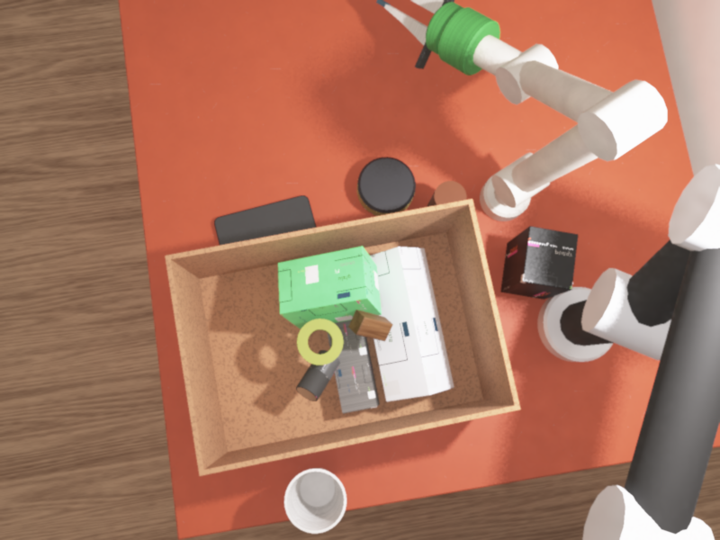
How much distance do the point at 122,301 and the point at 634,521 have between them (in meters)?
1.45

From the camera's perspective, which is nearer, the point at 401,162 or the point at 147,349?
the point at 401,162

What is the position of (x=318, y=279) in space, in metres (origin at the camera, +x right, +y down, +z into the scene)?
(-0.053, 0.012, 0.827)

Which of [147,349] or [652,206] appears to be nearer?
[652,206]

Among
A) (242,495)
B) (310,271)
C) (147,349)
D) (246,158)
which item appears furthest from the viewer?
(147,349)

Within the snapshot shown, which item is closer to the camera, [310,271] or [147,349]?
[310,271]

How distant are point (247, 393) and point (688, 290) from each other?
58.3 centimetres

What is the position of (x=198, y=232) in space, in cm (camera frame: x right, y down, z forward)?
(-23.7, -5.5, 96.1)

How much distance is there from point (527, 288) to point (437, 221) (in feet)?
0.51

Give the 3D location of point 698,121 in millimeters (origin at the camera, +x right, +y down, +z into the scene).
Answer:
(528, -231, 1019)

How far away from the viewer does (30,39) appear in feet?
6.04

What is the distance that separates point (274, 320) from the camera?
37.11 inches

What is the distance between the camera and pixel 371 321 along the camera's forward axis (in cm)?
82.1

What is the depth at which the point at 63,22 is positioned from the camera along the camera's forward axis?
1851 millimetres

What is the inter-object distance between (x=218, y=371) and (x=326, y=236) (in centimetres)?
26.5

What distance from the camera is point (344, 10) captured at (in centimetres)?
102.3

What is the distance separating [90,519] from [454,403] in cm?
117.3

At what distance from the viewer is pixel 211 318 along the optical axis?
0.94 metres

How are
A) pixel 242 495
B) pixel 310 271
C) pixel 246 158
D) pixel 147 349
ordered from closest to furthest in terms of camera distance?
pixel 310 271 → pixel 242 495 → pixel 246 158 → pixel 147 349

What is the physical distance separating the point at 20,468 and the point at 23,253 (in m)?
0.56

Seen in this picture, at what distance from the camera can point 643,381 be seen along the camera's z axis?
95.2cm

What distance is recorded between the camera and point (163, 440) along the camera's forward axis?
1.69 meters

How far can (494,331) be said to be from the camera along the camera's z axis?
2.625ft
